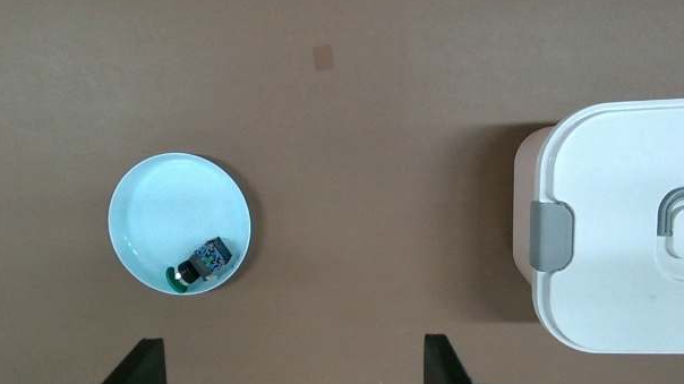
Prompt: Along the direction of approach, how far does the blue plate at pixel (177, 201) lie ahead of the tips (centimetres)? Answer in JSON.
Response: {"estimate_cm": 40.7}

Prompt: L/R offset to the blue plate from the tips (centimetres)? Answer in JSON. Count left as positive.
Response: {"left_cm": 18.3}

